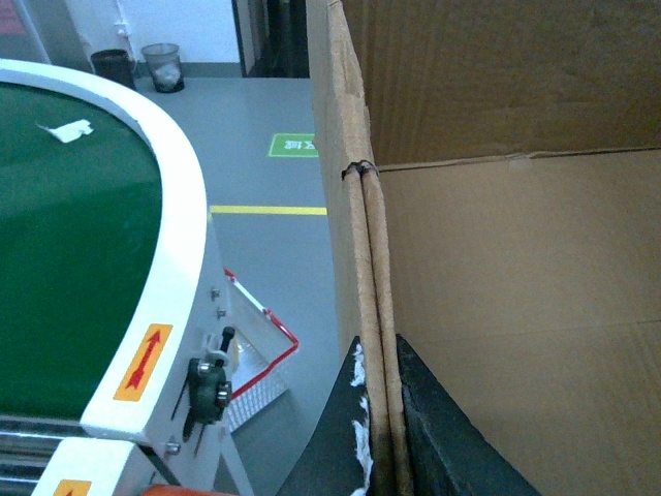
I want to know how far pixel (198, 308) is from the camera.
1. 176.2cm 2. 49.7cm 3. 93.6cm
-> 2
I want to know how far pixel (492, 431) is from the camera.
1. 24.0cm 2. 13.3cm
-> 1
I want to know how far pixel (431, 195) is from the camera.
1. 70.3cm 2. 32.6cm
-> 2
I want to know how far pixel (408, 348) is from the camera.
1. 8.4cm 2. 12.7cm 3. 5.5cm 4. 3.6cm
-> 1
